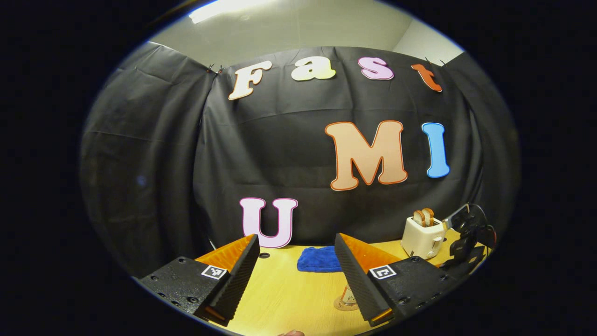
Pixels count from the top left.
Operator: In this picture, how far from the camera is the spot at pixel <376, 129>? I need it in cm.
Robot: 55.6 centimetres or so.
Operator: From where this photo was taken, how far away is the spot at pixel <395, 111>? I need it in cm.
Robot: I'd say 53.1 centimetres.
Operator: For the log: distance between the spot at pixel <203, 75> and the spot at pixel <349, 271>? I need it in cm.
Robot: approx 127.5 centimetres
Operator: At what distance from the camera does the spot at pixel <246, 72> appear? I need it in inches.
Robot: That's 26.9 inches.
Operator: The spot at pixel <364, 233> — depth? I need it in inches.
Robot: Around 22.9 inches.
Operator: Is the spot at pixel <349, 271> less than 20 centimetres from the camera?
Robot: Yep
